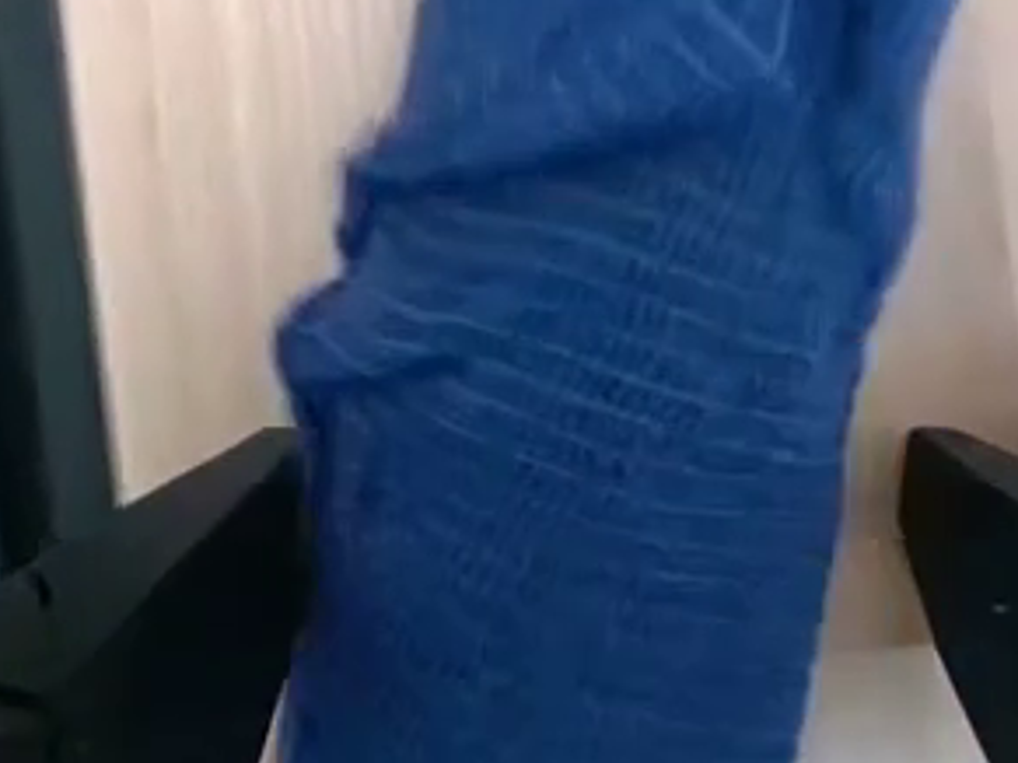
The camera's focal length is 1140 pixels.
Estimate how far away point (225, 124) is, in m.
0.107
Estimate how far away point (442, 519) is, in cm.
8.4
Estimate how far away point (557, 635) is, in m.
0.083
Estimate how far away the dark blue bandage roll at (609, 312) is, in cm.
8.6
